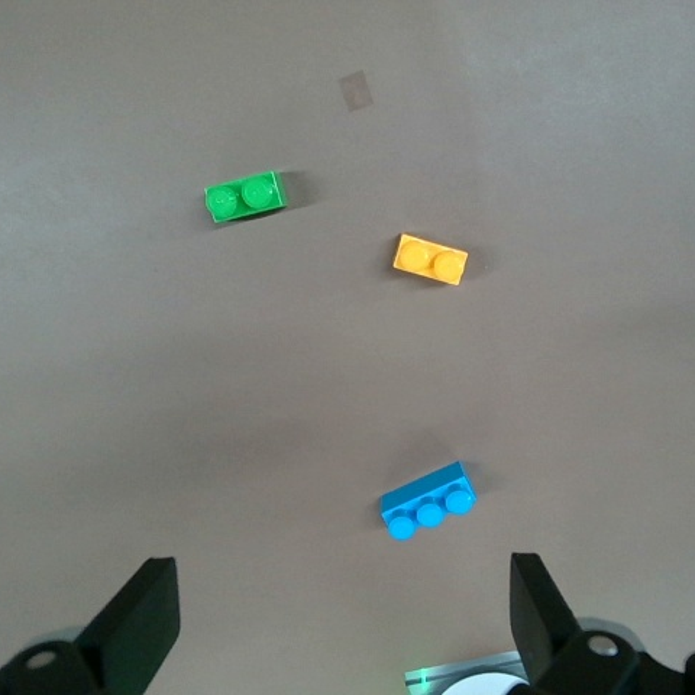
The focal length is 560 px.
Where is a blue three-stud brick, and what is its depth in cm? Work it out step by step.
Position in the image: (429, 500)
Opposite edges: (384, 521), (470, 483)
Size in the image = √((470 − 384)² + (521 − 483)²) = 94 px
Real size ≈ 9.5 cm
Depth = focal length × real size / size in the image = 560 × 9.5 / 94 = 56.6 cm
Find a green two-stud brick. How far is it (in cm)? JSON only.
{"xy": [248, 196], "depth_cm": 47.3}
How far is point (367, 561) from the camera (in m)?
0.627
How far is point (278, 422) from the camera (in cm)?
58.2
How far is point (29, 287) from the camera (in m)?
0.539
